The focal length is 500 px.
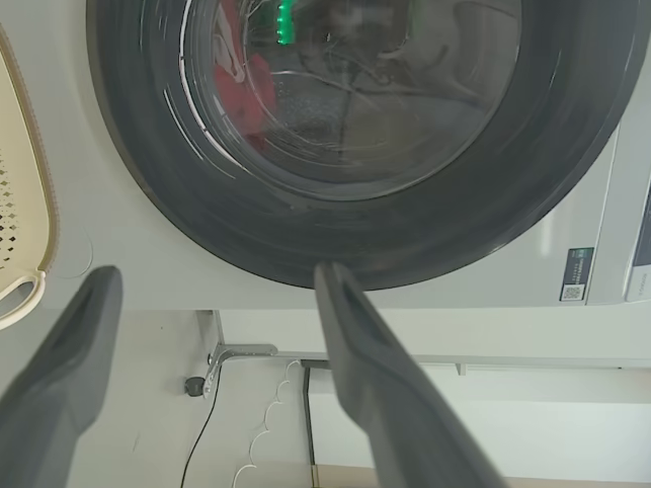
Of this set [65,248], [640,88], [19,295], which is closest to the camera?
[19,295]

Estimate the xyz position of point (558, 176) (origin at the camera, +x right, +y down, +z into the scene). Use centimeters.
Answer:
(20.4, -6.1, 49.4)

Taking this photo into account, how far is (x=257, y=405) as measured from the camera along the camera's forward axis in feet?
7.691

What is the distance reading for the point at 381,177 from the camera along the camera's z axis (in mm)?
547

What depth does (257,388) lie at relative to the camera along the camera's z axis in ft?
7.765

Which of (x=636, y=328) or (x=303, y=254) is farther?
(x=636, y=328)

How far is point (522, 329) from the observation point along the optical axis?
1.337 m

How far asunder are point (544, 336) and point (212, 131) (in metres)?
1.098

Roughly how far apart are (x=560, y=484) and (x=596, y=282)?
360.0 centimetres

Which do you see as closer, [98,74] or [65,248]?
[98,74]

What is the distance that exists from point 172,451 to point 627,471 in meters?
3.369

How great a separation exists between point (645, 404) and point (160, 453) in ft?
10.383

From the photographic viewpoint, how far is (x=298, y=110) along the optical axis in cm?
56.7

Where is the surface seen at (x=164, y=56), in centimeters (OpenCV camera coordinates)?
(-15.2, -18.1, 45.0)

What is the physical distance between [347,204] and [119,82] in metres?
0.263

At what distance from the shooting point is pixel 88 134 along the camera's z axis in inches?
19.71

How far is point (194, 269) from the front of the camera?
1.920 feet

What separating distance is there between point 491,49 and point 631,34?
10.4cm

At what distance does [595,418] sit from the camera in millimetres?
3431

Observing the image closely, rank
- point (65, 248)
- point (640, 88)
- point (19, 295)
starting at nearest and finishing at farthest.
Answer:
1. point (19, 295)
2. point (640, 88)
3. point (65, 248)

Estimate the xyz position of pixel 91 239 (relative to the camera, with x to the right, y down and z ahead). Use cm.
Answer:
(-28.5, -0.4, 56.7)

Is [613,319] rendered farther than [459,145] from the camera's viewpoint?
Yes

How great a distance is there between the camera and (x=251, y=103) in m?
0.547
